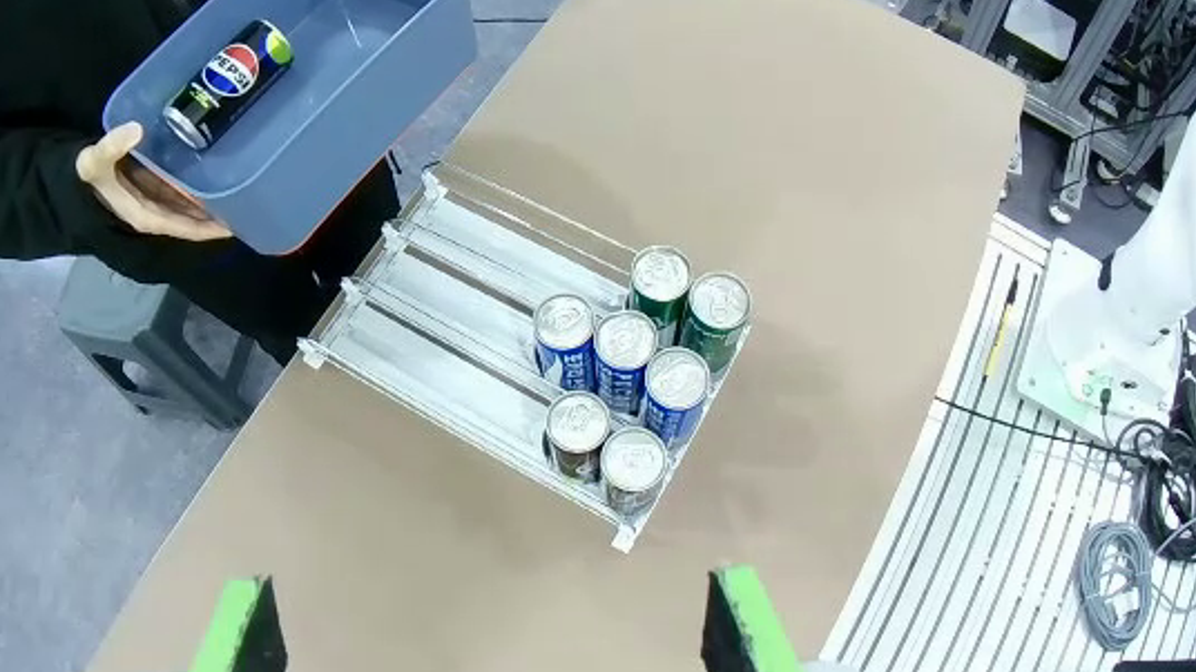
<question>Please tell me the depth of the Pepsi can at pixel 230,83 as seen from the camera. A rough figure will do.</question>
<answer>Around 62 centimetres.</answer>
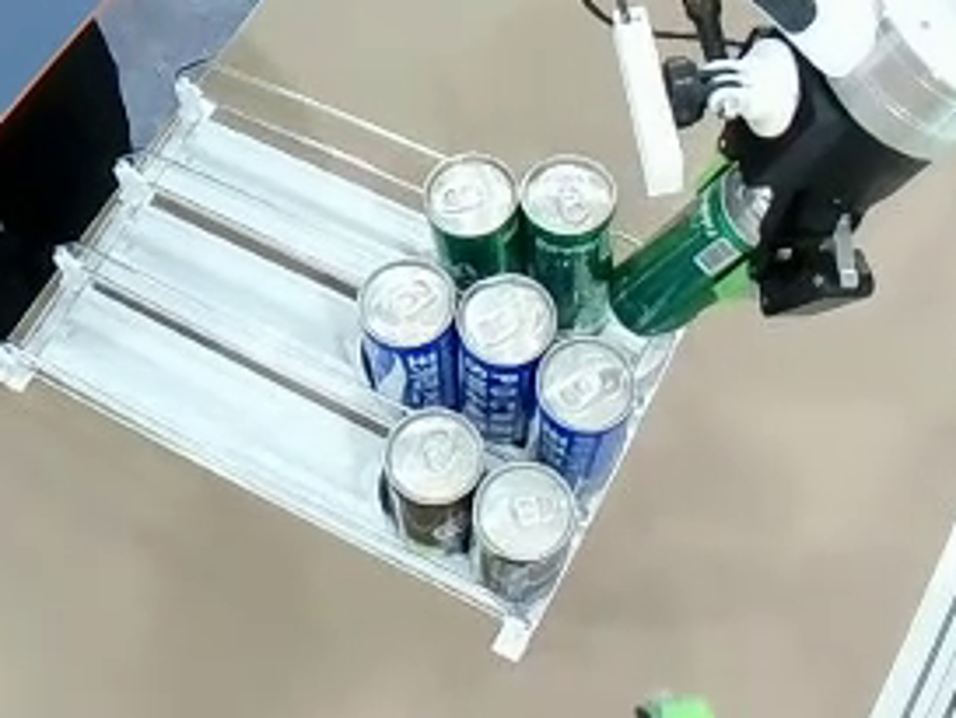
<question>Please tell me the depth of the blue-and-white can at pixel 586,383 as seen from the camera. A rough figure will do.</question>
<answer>Around 62 centimetres.</answer>
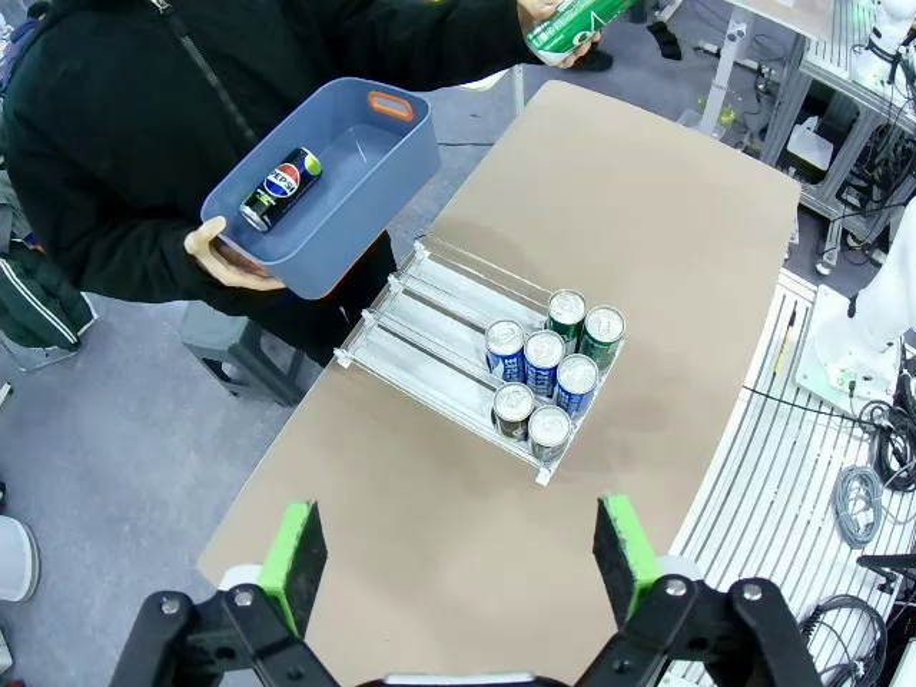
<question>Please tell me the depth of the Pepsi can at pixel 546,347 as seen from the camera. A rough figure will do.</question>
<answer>Around 63 centimetres.</answer>
